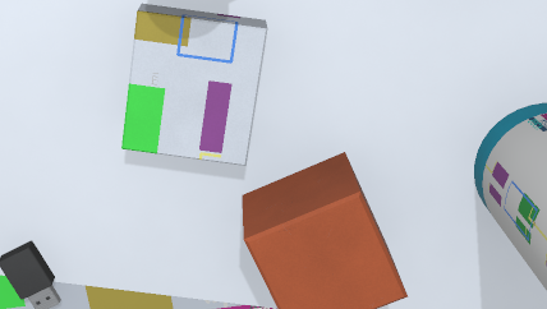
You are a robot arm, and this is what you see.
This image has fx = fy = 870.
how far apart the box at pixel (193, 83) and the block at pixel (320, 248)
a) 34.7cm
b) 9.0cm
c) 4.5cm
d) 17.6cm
b
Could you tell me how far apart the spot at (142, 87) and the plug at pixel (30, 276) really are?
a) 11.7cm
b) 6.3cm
a
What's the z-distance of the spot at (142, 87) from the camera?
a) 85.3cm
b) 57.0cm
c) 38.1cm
c
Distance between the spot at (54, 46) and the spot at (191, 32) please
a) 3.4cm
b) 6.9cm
b
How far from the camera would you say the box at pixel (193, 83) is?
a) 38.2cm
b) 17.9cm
a
